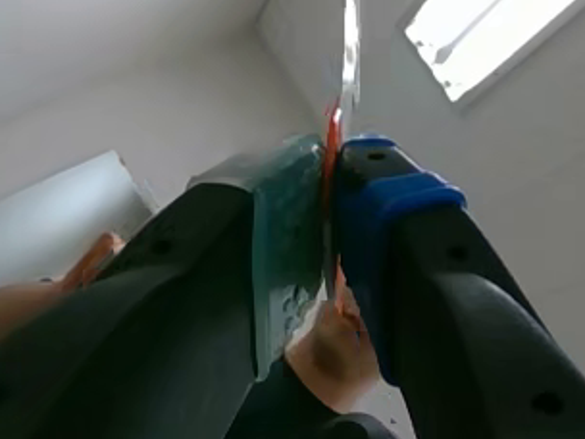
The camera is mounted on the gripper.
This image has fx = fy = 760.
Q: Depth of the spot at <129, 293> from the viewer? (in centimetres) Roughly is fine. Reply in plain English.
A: Measured from the camera, the spot at <129, 293> is 8 centimetres away.
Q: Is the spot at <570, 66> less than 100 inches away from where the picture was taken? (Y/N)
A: Y.
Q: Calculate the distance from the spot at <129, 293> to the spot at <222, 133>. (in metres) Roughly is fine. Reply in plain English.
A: The direct distance between the spot at <129, 293> and the spot at <222, 133> works out to 2.53 metres.
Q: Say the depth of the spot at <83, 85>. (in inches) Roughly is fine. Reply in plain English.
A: Along the camera's viewing axis, the spot at <83, 85> is 95 inches out.
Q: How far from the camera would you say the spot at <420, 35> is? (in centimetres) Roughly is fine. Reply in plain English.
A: The camera sees the spot at <420, 35> at a depth of 197 centimetres.
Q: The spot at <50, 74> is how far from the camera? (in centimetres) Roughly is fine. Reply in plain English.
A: The distance from the camera to the spot at <50, 74> is 223 centimetres.
